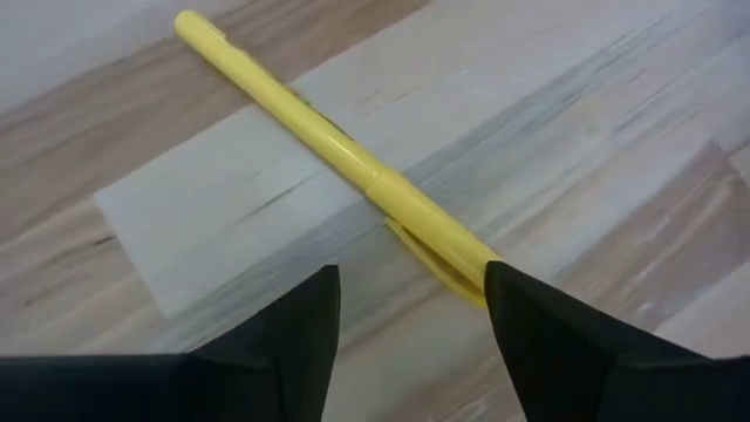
Prompt: how far left right up down to get on the yellow pen
Response: Right 0.9 centimetres, then up 0.7 centimetres.

Prompt: How far past the fingertips, in the pointing direction, is the yellow pen?
Response: 1.4 centimetres.

